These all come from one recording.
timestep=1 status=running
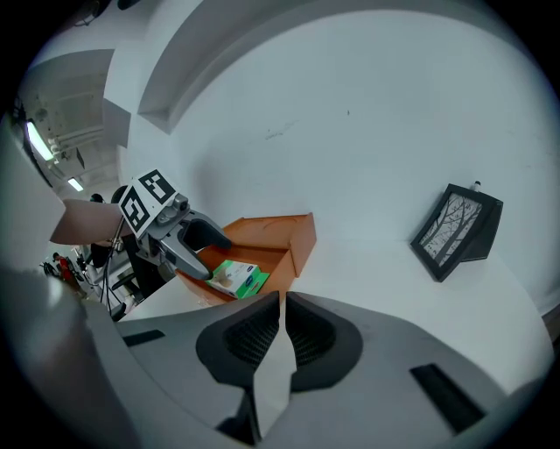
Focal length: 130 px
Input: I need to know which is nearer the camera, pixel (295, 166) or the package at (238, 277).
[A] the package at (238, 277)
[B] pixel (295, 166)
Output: [A]
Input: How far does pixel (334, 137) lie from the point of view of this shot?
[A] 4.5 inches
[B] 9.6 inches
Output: [B]
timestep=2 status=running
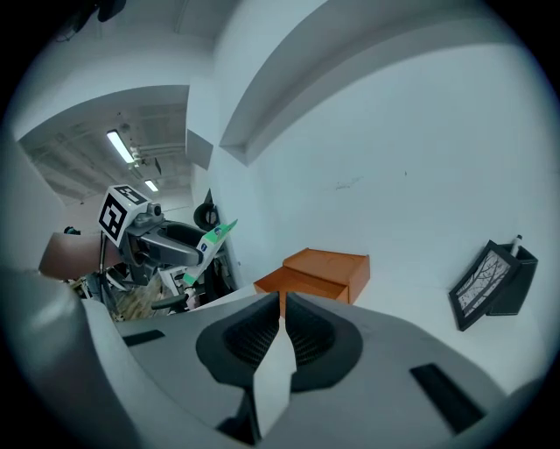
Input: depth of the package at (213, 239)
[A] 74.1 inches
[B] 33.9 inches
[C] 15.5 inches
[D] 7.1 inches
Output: [D]
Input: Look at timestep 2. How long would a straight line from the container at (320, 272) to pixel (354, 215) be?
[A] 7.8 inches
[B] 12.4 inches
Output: [A]
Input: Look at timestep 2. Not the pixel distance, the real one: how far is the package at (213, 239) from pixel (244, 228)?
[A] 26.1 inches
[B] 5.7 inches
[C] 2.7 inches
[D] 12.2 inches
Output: [A]
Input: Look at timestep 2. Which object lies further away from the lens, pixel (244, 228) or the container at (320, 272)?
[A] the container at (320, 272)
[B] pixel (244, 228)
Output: [B]
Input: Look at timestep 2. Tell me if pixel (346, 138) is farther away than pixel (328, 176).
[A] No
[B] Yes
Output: [A]
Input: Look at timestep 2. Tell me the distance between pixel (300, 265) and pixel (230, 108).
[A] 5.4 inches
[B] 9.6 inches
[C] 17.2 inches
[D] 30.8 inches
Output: [D]
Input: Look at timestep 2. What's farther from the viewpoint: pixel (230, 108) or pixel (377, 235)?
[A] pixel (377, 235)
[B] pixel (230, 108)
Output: [B]
